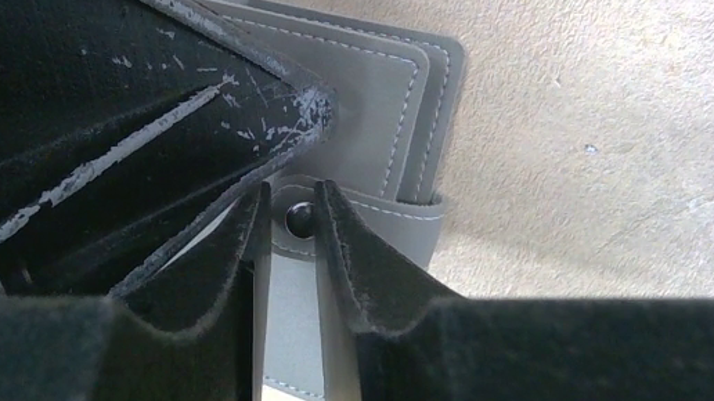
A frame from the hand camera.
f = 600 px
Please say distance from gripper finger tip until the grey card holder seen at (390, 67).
The fingertips are 3.9 cm from the grey card holder seen at (390, 67).
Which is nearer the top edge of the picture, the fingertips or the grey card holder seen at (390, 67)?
The grey card holder seen at (390, 67) is closer to the top edge than the fingertips.
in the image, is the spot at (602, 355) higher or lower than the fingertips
In the image, the spot at (602, 355) appears lower than the fingertips.
